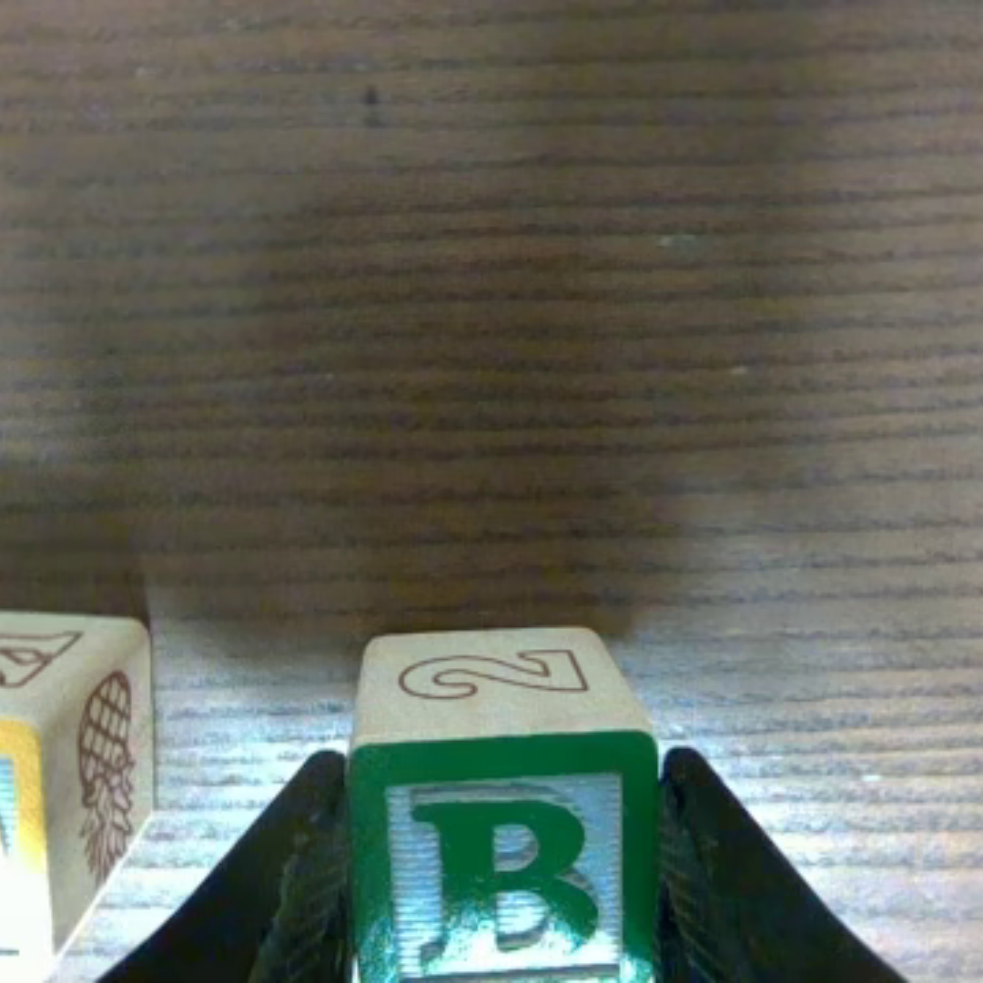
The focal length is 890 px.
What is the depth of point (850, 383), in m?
0.108
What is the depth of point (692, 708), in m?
0.116
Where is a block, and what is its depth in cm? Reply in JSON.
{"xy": [506, 760], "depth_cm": 7.8}
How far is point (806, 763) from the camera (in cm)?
11.8
